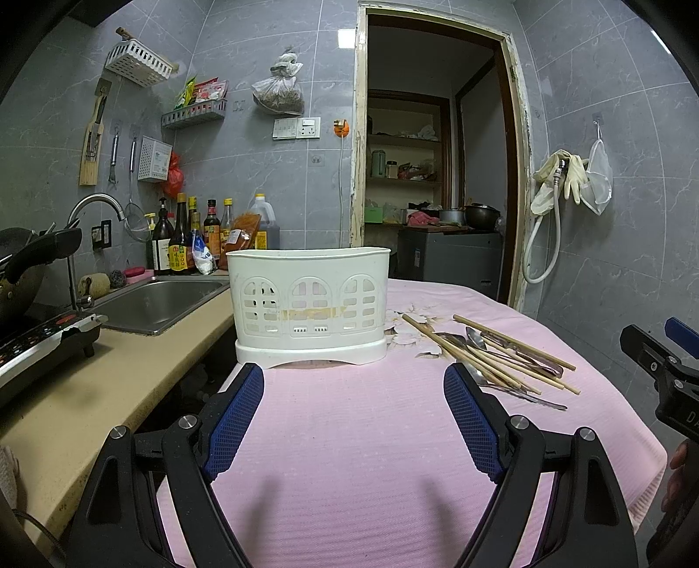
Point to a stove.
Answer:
(39, 345)

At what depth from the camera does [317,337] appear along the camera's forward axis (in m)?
0.286

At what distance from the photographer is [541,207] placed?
785 mm

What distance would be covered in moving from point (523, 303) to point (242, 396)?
3.953 ft

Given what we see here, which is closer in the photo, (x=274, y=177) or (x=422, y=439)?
(x=422, y=439)

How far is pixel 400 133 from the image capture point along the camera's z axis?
200.1cm

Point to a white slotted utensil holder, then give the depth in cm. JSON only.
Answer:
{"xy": [310, 302], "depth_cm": 27.6}

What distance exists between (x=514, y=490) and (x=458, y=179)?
7.463 ft

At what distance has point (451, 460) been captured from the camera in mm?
157

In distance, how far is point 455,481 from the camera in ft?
0.449

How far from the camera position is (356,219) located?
0.923 meters

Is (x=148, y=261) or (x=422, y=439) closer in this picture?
(x=422, y=439)

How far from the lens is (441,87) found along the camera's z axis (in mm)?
1728

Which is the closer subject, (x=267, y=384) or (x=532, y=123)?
(x=267, y=384)

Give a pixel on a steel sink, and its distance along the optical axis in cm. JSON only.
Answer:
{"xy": [161, 303], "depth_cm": 67.7}

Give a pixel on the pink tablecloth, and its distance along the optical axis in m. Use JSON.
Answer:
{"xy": [349, 437], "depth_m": 0.186}

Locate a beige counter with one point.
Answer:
[109,372]

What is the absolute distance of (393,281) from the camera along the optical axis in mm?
679

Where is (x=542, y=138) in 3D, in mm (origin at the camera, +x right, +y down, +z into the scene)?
(837, -683, 797)

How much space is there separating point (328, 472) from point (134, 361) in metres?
0.279

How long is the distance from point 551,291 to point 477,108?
140.4 cm

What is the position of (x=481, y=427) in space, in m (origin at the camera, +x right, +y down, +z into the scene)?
(0.043, 0.043, 0.072)
